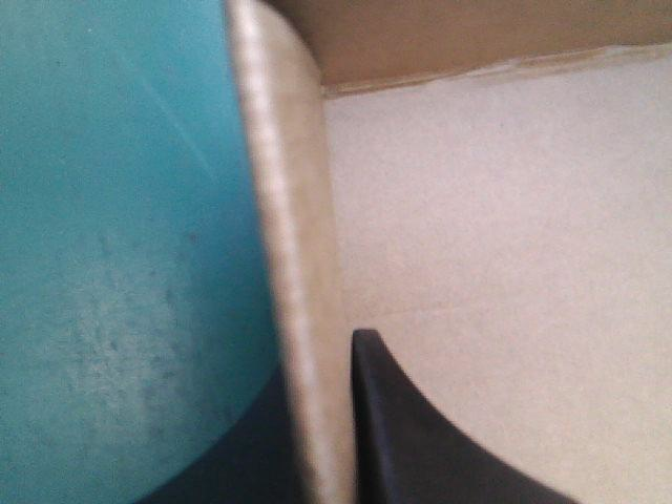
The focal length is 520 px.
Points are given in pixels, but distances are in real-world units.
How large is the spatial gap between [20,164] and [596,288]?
194 mm

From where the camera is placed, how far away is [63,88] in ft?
0.571

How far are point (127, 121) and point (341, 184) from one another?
2.95 inches

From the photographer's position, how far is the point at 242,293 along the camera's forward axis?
17.9cm

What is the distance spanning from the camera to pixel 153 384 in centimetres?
18.2

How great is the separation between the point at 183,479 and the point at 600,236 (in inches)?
5.86

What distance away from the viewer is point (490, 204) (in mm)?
167

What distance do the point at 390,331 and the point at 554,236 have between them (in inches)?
2.40

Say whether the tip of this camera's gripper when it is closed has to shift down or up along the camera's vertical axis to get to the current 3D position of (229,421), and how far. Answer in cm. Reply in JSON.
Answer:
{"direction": "down", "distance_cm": 3.7}

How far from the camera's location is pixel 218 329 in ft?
0.591

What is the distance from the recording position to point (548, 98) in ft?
0.532

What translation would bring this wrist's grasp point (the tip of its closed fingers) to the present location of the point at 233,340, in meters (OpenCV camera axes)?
(-0.036, 0.008, 0.060)

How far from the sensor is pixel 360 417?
88 millimetres

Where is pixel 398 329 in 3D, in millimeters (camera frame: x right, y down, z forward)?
(22, 34, 170)

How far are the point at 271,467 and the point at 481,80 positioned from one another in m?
0.133

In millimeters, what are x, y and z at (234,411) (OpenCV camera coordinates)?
(-34, 65, 182)

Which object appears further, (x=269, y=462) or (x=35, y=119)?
(x=35, y=119)

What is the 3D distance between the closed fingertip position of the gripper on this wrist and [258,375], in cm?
7.0

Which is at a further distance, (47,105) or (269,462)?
(47,105)

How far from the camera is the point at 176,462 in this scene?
0.185 meters

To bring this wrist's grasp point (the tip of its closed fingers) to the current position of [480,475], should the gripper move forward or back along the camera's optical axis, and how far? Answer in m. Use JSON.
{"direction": "back", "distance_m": 0.058}

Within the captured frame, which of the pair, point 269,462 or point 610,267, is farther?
point 610,267

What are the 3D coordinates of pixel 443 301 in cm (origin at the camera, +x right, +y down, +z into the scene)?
(3.6, 2.5, 17.0)

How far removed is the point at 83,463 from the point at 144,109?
4.94 inches

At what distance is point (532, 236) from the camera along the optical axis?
0.551ft
